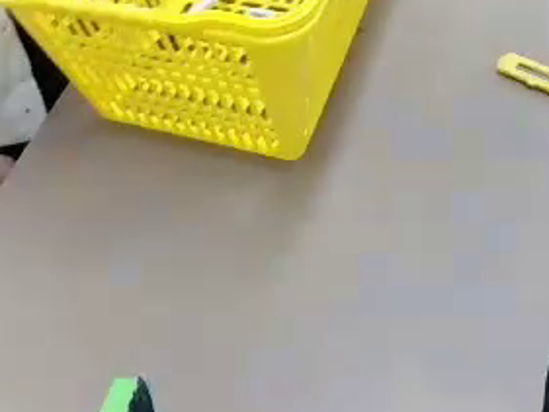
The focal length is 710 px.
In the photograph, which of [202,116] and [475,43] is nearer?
[202,116]

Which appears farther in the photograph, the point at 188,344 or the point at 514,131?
the point at 514,131

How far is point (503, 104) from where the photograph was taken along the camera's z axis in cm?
56.8

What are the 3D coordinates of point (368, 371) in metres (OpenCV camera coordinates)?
(0.062, 0.113, 0.468)

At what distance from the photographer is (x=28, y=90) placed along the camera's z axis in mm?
685

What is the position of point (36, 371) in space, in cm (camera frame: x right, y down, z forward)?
(-17.8, 12.4, 49.8)

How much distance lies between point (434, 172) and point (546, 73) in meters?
0.142

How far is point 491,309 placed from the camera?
478 mm

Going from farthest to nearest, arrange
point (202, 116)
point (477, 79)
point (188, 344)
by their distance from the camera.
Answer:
point (477, 79) → point (202, 116) → point (188, 344)

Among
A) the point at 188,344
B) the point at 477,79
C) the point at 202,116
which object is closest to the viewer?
the point at 188,344

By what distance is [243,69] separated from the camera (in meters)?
0.440

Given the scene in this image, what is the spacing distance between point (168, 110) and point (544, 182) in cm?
29.7

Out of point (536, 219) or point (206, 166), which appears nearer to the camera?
point (536, 219)

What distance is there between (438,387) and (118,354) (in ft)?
0.743

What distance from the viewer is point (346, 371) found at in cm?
47.0

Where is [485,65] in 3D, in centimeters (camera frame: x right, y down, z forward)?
(18.4, -12.3, 59.2)

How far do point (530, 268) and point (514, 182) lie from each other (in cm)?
7.5

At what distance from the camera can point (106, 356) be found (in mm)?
498

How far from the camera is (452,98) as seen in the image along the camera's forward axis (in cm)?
57.7

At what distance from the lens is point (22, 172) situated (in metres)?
0.593

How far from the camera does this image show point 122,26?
16.81 inches

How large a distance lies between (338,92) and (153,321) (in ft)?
0.808

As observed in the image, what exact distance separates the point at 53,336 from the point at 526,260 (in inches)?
13.97
